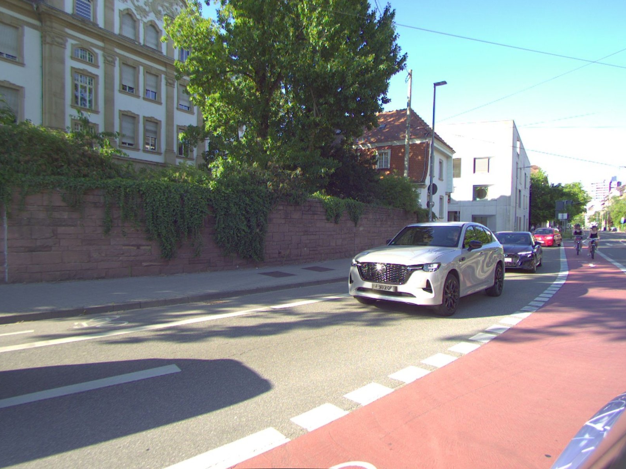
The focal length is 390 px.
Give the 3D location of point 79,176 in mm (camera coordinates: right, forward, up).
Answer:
(-5830, 9310, 1388)

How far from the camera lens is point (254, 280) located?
10.2 meters

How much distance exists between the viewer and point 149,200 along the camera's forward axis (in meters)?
10.2

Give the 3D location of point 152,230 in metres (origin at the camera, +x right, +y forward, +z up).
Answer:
(-4.33, 10.18, 0.11)

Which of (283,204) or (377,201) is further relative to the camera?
(377,201)

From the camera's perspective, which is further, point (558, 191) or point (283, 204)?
point (558, 191)

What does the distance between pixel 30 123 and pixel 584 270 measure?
58.4 feet

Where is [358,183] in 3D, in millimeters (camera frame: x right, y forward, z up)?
(2481, 21739, 2744)

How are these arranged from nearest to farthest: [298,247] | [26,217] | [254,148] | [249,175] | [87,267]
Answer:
[26,217]
[87,267]
[249,175]
[298,247]
[254,148]

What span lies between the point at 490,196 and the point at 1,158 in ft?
164

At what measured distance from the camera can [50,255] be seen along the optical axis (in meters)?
8.99

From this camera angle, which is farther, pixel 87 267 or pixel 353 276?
pixel 87 267

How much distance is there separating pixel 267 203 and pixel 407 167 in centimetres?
1742

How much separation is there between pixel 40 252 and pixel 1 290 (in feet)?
4.24

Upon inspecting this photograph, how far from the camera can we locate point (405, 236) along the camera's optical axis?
874cm

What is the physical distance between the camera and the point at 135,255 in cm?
1015

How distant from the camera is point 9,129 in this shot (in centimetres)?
1009

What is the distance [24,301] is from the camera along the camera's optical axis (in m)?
6.98

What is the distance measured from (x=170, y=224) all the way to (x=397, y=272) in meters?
6.39

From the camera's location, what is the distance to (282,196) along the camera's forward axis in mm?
13614

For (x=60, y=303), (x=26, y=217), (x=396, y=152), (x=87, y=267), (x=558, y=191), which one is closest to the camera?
(x=60, y=303)

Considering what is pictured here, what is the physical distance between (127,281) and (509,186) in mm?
47763

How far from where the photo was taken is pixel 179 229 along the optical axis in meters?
10.7
